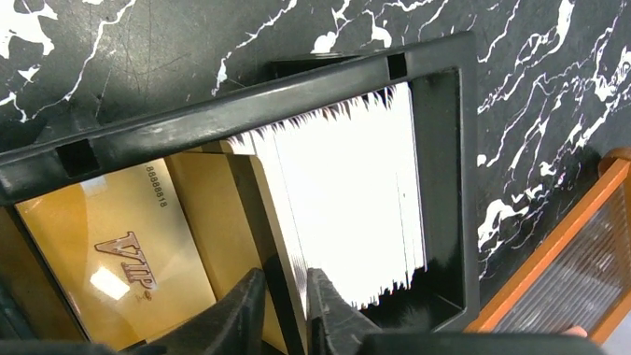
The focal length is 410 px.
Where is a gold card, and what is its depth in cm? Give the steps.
Pixel: (107, 226)
Endpoints: (58, 282), (190, 232)
Size in the image = sqrt((190 - 58)**2 + (282 - 232)**2) = 141 px
Real size ~ 5.0 cm
Depth = focal length * real size / size in the image = 410 * 5.0 / 141 = 14.5 cm
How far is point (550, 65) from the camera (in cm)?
27.2
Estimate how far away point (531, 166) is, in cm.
29.6
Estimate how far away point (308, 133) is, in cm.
13.4
